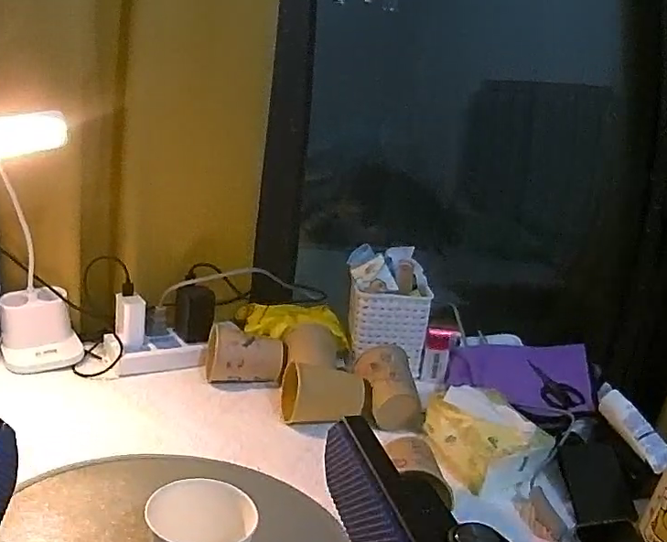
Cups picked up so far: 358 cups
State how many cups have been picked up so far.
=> 358 cups
Can you tell how far the white basket @ (389,307) is from the camera, in inches? Just the number.
=> 28.4
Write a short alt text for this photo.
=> A cluttered white tabletop beside a dark window, with a glowing lamp, tipped-over tan cups and a white basket.
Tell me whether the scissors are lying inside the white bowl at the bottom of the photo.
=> No, the scissors are not in the white bowl.
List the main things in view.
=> In view are a desk lamp, a power strip with plugs and cables, several tan cups, a white basket, a purple item, scissors, a white tube, a yellow and white packet, and a white bowl or cup.
